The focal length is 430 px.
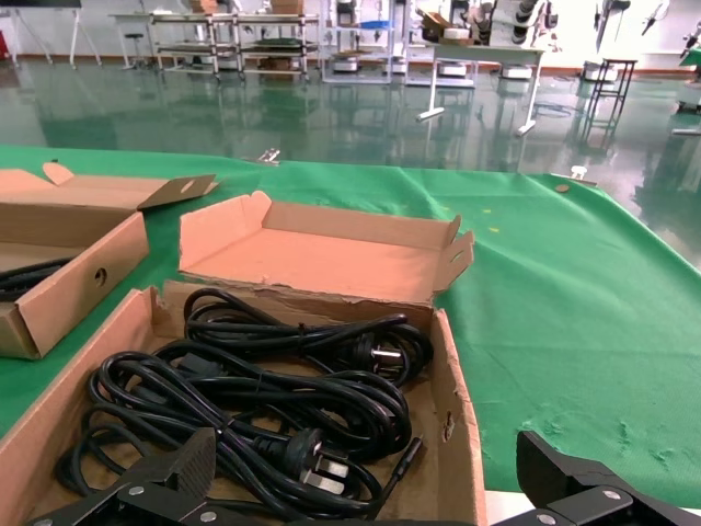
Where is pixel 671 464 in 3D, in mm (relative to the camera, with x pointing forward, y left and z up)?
(268, -202, -126)

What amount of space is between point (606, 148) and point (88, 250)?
11.166ft

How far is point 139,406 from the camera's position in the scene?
263mm

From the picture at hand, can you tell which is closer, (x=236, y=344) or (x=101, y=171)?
(x=236, y=344)

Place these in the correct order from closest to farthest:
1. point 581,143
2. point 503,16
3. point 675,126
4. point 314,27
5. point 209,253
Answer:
point 209,253 → point 503,16 → point 581,143 → point 675,126 → point 314,27

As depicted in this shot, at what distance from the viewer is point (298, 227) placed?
1.740 ft

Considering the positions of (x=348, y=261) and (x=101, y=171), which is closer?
(x=348, y=261)

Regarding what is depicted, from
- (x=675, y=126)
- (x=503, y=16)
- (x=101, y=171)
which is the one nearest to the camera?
(x=101, y=171)

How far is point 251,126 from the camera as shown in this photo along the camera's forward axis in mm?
3426

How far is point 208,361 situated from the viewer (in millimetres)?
311

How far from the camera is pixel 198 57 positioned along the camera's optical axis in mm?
5181

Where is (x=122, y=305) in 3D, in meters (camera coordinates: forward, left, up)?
(0.321, 0.173, -0.030)

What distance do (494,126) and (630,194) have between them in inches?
50.44

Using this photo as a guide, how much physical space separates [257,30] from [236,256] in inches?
205.32

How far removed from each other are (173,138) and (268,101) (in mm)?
1203

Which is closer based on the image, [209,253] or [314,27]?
[209,253]

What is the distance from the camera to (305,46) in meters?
4.65

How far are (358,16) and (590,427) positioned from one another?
16.556ft

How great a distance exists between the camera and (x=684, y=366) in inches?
13.48

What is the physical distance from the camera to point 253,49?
186.29 inches

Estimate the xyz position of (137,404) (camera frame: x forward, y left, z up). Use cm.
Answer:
(26.3, 13.3, -8.6)

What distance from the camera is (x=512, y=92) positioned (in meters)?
4.17

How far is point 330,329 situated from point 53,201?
1.346 ft
